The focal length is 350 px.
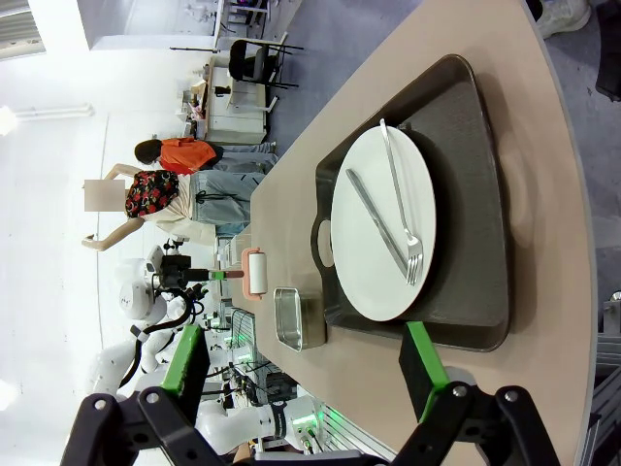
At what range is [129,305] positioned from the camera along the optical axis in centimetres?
85.0

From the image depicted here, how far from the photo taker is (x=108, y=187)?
173.0cm

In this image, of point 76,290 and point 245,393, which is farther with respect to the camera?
point 76,290

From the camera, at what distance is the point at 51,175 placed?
3.898 m

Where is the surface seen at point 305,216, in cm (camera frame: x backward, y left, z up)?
(-77.9, 1.5, 5.0)

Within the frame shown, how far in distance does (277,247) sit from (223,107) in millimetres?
3643

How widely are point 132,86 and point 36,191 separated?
2.007 m

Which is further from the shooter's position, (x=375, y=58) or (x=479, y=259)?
(x=375, y=58)

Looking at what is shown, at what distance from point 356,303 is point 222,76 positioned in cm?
439.5

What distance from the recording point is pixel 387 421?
46.1 centimetres

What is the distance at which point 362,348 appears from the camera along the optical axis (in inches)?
21.14

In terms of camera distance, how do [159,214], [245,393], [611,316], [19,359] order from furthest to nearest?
[19,359] > [245,393] > [159,214] > [611,316]

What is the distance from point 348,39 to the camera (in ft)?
7.328

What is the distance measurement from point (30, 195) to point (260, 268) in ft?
15.698

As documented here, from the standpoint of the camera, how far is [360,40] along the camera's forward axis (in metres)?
2.077

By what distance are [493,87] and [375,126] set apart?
187 mm

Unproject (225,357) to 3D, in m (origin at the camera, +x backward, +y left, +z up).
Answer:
(-2.228, 0.579, -0.801)

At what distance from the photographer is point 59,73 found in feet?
11.674

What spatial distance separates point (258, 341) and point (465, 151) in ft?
3.480

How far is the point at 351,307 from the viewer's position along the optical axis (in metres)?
0.559

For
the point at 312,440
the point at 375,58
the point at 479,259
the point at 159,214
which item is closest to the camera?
the point at 479,259

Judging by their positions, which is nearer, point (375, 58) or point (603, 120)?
point (375, 58)

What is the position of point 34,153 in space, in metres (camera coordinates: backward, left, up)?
(-3.774, 3.925, 1.196)
